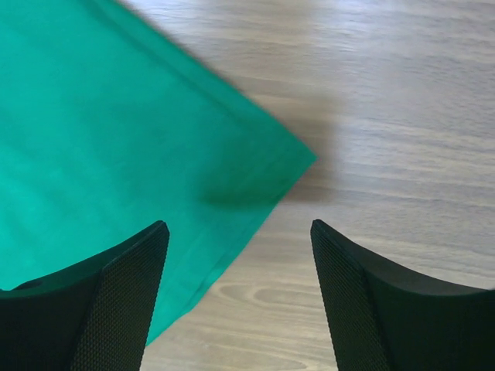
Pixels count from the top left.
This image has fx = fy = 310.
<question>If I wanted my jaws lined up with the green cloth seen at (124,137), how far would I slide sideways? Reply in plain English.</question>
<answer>I'd say 5.9 cm to the left.</answer>
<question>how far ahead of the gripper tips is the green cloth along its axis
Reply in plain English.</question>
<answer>Approx. 4.0 cm.</answer>
